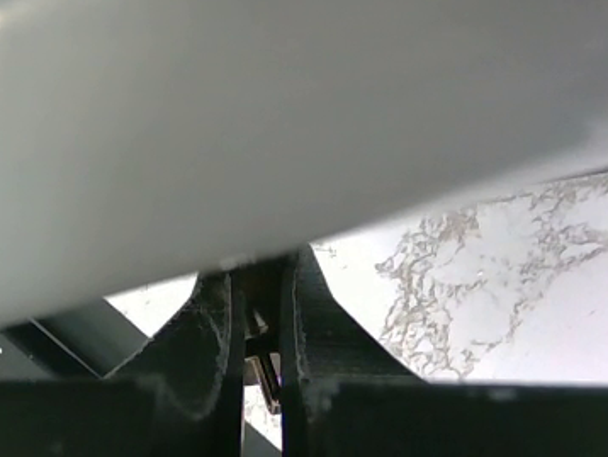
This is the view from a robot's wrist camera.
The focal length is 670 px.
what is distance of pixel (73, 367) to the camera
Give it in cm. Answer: About 27.2 centimetres.
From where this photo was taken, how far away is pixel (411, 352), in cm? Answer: It's 26.1 centimetres away.
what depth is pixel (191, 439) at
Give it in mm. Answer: Estimated at 46 millimetres.
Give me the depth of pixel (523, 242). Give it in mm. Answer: Approximately 248 millimetres.
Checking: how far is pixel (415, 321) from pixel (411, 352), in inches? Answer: Around 0.5 inches, point to point.
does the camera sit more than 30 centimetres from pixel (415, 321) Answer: No
